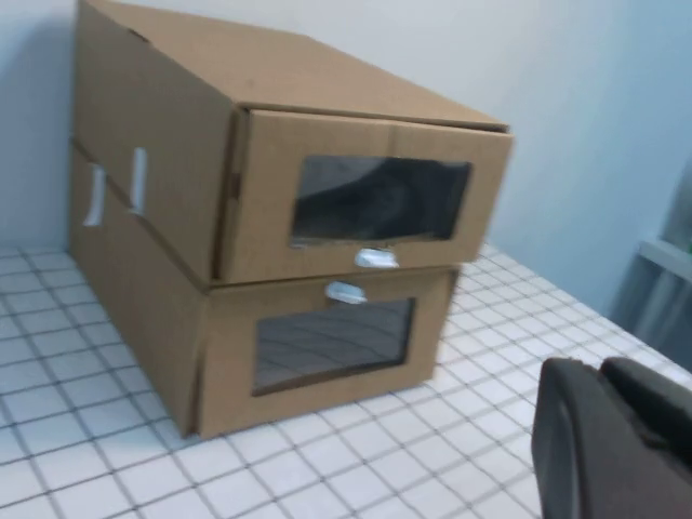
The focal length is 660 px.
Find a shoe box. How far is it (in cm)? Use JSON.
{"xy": [163, 194], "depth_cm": 52.0}
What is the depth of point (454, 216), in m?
0.57
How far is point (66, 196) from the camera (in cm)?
75.5
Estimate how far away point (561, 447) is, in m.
0.10
